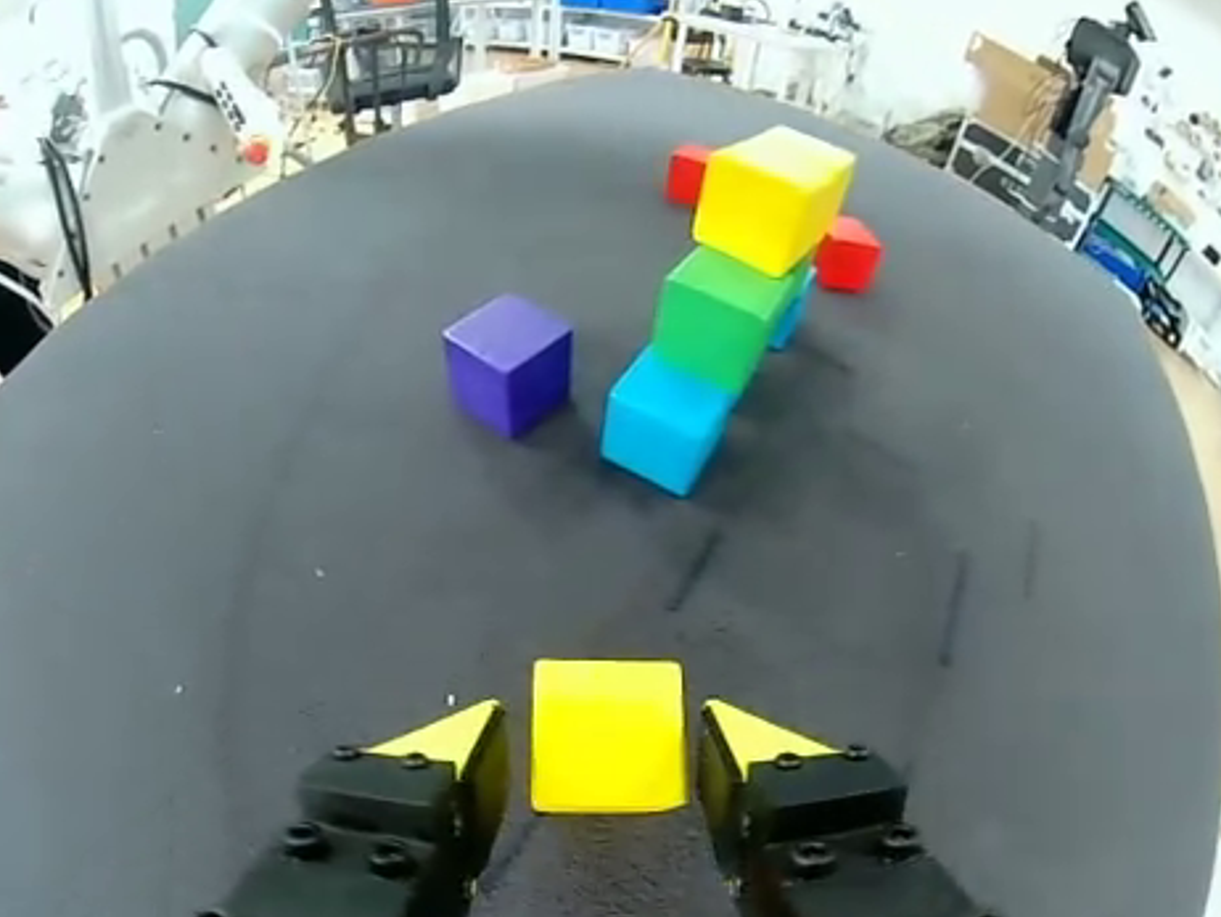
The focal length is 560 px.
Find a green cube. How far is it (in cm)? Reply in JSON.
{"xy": [720, 307], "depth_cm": 13.8}
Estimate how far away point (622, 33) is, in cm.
316.8
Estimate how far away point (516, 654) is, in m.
0.140
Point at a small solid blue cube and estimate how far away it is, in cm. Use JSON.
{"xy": [667, 418], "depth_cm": 15.2}
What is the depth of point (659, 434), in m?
0.157
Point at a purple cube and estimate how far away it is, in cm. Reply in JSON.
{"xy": [508, 347], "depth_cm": 16.0}
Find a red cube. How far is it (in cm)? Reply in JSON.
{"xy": [849, 255], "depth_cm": 24.3}
